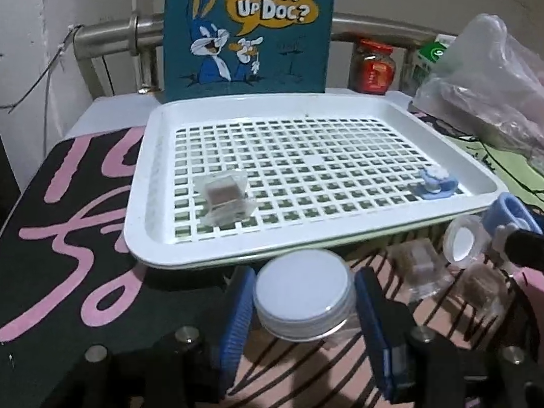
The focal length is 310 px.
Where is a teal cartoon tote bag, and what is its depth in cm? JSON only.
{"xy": [253, 13], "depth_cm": 40.5}
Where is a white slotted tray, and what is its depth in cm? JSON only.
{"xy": [146, 227], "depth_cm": 17.1}
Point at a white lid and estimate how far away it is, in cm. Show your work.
Location: (304, 293)
Endpoints: (254, 302), (354, 289)
Size in the image = √((354 - 254)² + (302 - 289)²) = 101 px
Actual size ≈ 3.6 cm
Depth = focal length · actual size / size in the image = 310 · 3.6 / 101 = 11.0 cm
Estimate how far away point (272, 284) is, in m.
0.114
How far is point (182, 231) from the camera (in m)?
0.208
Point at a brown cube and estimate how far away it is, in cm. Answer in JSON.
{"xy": [224, 196], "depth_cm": 20.8}
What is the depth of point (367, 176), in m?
0.286
